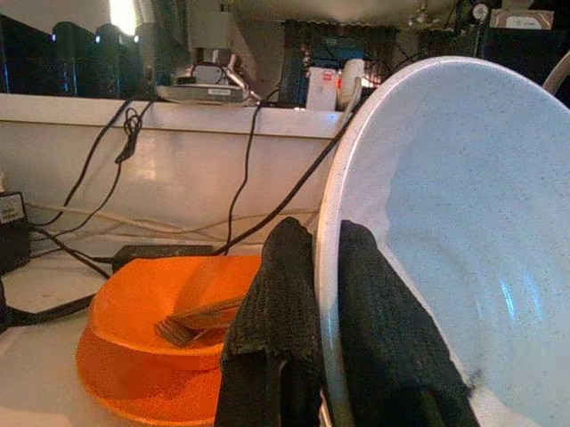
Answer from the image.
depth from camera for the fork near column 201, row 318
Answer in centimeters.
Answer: I'd say 36.5 cm.
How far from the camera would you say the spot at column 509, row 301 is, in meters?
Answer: 0.152 m, roughly.
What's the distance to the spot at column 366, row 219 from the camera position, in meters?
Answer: That's 0.131 m.
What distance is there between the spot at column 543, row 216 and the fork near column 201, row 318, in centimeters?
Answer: Best guess: 30.7 cm.
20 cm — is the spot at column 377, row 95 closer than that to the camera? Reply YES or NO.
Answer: YES.
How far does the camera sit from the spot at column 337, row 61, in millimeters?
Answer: I'd say 531 mm.
